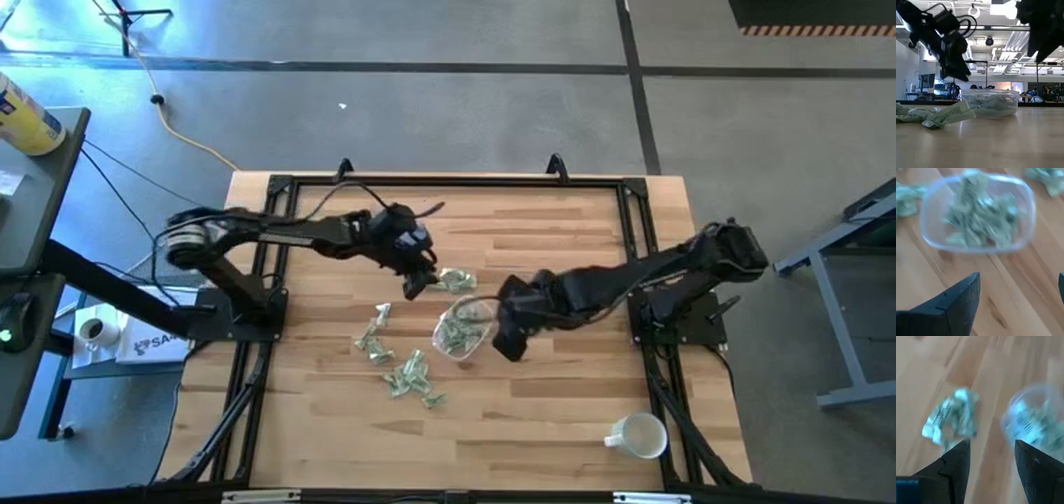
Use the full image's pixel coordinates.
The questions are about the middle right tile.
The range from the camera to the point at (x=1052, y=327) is 204 mm.
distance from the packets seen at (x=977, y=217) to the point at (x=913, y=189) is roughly 130 mm
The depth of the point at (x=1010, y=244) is 219 mm.
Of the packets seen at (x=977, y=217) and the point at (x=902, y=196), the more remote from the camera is the point at (x=902, y=196).
